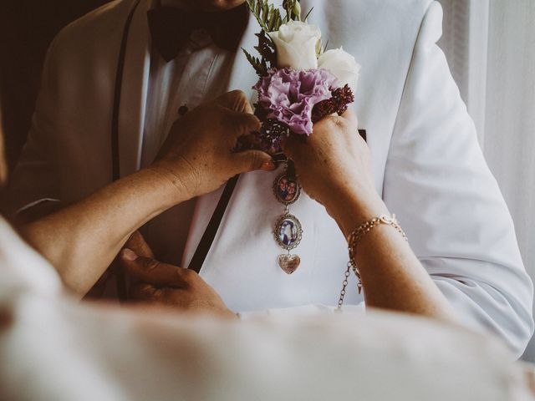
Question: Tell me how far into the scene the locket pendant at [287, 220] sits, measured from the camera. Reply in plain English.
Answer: The locket pendant at [287, 220] lies at roughly 60.5 cm from the camera.

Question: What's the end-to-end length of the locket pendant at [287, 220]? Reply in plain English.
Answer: The real-world length of the locket pendant at [287, 220] comes to approximately 10.5 cm.

